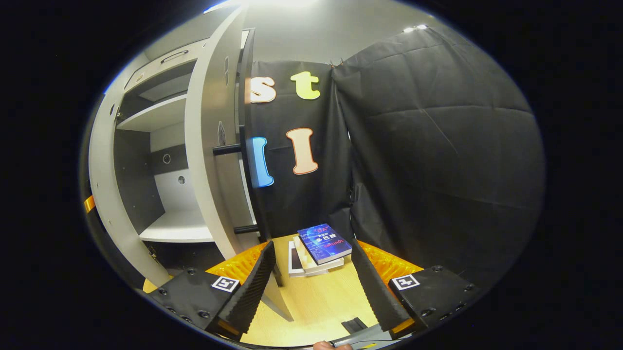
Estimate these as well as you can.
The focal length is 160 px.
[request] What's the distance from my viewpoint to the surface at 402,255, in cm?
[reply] Roughly 66.7cm.
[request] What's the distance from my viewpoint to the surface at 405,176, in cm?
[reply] Roughly 63.2cm.
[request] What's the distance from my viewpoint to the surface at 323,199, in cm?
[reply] Roughly 105.4cm.
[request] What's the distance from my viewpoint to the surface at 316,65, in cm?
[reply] Roughly 90.5cm.
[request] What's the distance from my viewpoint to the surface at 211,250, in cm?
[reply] Roughly 49.5cm.
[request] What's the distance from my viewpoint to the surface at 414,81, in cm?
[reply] Roughly 43.0cm.
